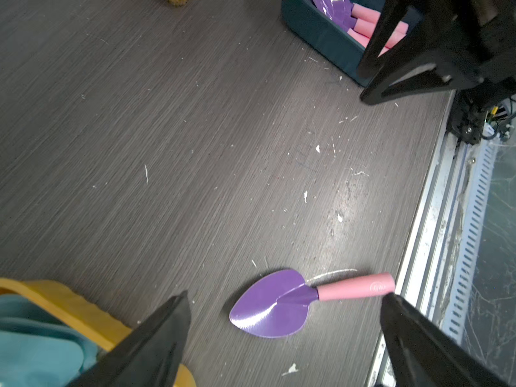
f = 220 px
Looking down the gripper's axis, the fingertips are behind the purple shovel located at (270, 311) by 10.6 cm.
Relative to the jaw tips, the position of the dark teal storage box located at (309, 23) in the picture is higher.
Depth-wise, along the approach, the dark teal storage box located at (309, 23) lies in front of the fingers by 34.5 cm.
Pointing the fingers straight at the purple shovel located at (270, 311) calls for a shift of 1.3 cm to the left and 15.5 cm down.
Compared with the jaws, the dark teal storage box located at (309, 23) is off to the right.
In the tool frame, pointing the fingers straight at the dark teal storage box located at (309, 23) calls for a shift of 4.4 cm to the right and 14.8 cm up.
